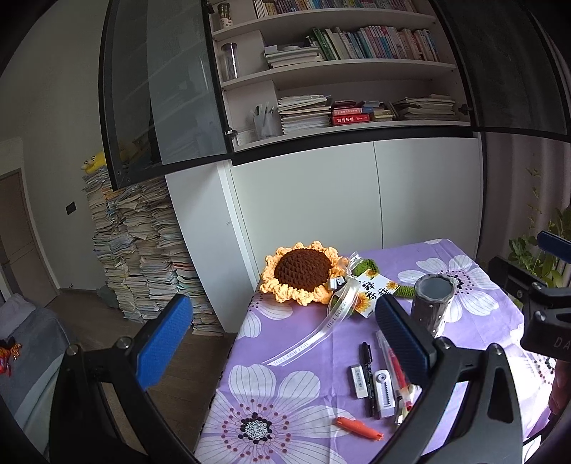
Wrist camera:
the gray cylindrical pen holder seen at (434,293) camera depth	264 millimeters
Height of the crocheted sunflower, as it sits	86 millimeters
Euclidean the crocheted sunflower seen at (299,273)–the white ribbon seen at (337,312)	124 millimeters
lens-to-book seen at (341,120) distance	675 millimeters
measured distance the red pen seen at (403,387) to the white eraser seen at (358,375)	73 millimeters
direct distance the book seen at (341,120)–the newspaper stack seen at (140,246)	1126 millimeters
